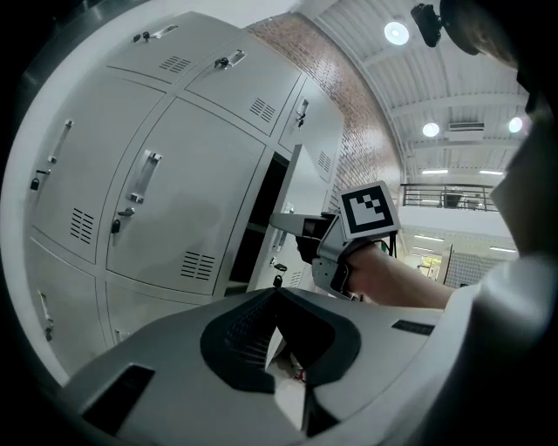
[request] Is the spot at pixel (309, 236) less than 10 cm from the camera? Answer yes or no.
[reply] no
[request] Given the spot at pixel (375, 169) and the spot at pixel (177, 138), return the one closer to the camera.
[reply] the spot at pixel (177, 138)
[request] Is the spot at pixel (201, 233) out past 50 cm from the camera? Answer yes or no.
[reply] no
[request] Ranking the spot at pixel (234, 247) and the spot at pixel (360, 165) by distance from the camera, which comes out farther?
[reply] the spot at pixel (360, 165)
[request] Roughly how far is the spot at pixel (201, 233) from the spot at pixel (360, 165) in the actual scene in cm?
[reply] 198.5 cm
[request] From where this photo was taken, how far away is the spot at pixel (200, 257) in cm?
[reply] 26.7 cm
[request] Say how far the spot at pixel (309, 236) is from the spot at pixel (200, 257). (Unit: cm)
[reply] 24.1 cm
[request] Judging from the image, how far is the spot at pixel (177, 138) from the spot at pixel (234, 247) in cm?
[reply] 28.3 cm
